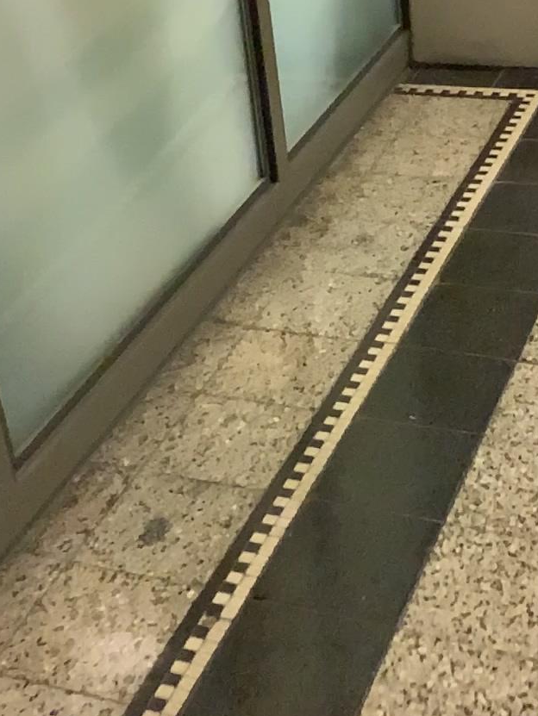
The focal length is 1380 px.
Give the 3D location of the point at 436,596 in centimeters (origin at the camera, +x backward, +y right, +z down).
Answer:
(-175, 21, 30)

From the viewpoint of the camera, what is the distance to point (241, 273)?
8.19ft

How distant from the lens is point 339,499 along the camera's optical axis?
76.6 inches

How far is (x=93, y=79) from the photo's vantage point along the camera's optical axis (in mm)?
2008

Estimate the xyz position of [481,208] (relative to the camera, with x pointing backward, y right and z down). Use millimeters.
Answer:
(-2611, 407, -285)

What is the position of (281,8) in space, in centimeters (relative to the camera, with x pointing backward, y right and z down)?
(-259, 2, -67)

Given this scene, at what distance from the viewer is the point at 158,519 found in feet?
6.42

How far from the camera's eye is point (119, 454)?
2.10 m

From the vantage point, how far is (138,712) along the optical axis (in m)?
1.65

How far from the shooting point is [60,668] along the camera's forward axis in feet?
5.67

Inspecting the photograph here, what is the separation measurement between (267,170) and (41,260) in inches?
32.3

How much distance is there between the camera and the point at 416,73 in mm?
3215

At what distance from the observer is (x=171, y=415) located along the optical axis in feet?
7.08
